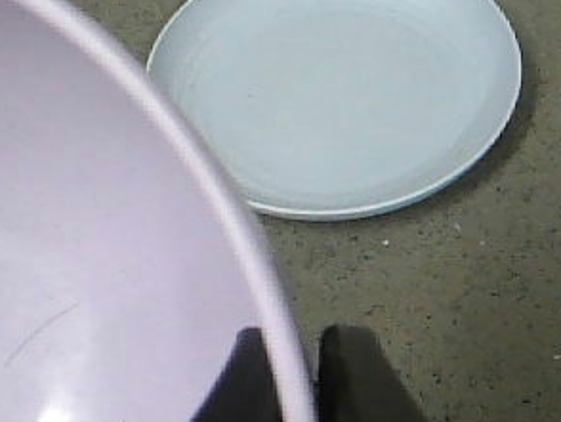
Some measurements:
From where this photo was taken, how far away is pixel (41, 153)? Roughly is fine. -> 6 inches
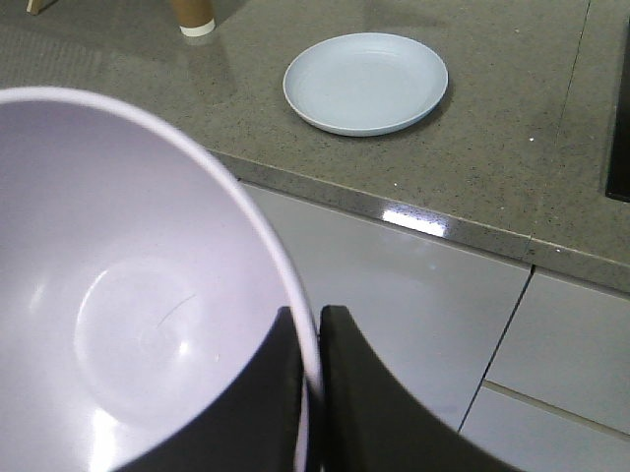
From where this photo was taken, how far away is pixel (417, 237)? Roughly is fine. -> 23 inches
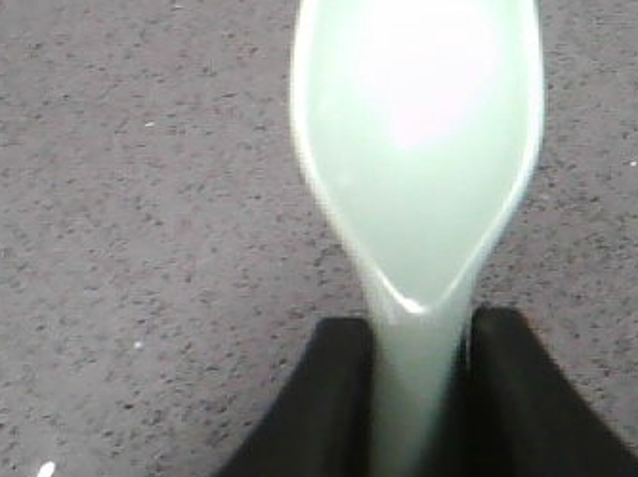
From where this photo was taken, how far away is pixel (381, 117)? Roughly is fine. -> 5 inches
